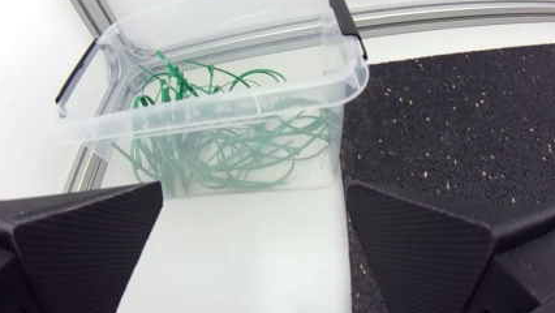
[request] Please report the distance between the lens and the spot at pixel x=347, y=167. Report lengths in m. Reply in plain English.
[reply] Estimated at 0.318 metres.
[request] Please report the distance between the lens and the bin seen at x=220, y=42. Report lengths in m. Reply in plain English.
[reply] Estimated at 0.476 metres.
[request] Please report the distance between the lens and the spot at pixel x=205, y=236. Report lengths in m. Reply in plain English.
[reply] Estimated at 0.323 metres.
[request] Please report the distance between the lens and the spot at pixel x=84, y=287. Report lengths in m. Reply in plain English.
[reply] Estimated at 0.065 metres.
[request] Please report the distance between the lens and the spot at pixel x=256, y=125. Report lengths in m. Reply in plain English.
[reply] Estimated at 0.218 metres.
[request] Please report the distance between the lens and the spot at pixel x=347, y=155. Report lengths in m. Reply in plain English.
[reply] Estimated at 0.327 metres.
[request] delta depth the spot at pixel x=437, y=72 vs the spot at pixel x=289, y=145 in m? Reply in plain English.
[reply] Something like 0.114 metres.
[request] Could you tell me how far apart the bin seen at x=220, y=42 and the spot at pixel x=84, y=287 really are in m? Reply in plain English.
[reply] approx 0.475 metres
